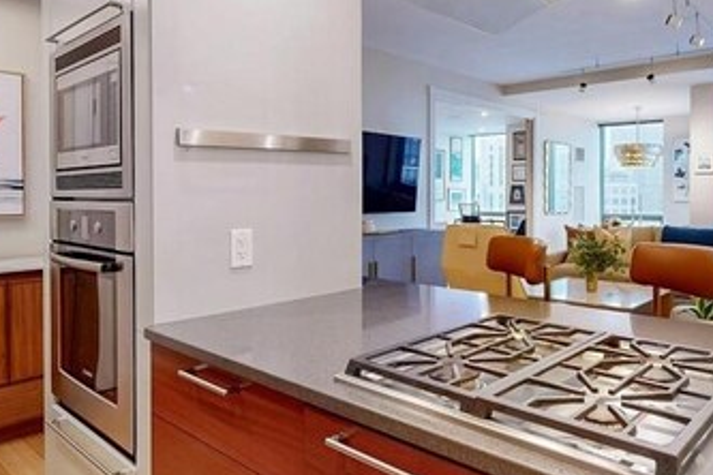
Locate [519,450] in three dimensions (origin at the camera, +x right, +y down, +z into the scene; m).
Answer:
(0.23, 0.29, 0.79)

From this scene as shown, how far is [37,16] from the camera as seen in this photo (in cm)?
381

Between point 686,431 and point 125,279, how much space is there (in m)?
1.54

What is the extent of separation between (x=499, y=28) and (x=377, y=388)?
8.83 ft

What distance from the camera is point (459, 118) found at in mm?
8417

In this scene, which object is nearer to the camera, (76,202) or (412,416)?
(412,416)

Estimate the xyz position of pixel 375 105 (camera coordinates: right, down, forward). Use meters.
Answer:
(0.22, -1.27, 5.50)

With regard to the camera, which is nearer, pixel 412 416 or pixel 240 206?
pixel 412 416

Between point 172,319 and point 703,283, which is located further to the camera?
point 172,319

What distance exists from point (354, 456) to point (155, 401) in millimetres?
897

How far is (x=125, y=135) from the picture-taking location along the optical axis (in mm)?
1779

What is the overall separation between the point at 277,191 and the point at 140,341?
0.57m

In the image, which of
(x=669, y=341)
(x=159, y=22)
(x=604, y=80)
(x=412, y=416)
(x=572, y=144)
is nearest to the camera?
(x=412, y=416)

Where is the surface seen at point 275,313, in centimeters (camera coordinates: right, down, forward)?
(-22, 22, 180)

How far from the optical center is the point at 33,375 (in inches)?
137

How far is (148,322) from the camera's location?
173cm

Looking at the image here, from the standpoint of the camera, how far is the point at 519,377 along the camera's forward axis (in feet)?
3.27

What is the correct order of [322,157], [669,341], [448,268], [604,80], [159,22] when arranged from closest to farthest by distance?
[669,341] → [159,22] → [322,157] → [448,268] → [604,80]

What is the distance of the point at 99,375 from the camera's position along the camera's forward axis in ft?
6.67

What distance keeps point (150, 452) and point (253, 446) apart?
0.58 metres

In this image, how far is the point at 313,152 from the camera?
6.53 ft

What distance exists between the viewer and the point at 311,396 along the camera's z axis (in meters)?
1.12

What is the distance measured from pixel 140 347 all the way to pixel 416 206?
4.34 m
